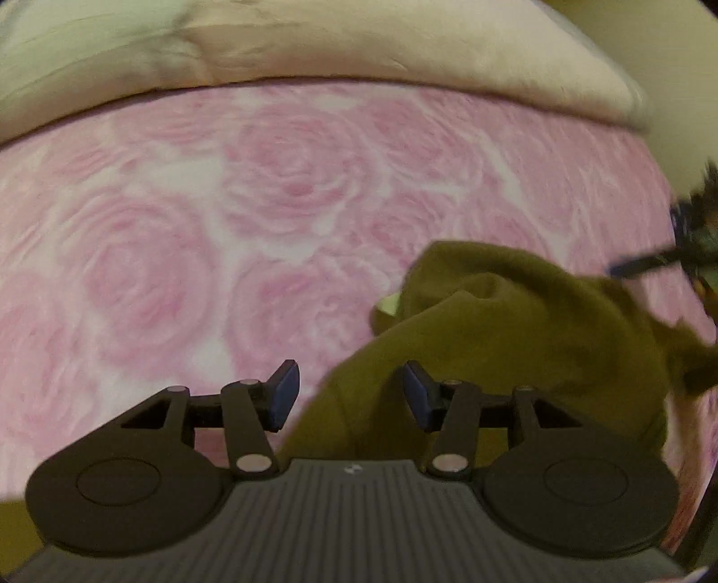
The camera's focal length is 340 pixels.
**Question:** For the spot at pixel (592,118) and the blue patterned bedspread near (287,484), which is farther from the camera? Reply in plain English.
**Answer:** I don't see a blue patterned bedspread.

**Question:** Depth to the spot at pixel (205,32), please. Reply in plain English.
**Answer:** The spot at pixel (205,32) sits about 7.0 inches away.

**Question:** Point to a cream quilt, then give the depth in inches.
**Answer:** (359,50), 9.2 inches

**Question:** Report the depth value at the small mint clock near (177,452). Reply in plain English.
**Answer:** I can't answer that: there isn't a small mint clock in the photo.

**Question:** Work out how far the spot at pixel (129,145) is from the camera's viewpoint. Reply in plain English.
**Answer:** It's 7.6 inches away.

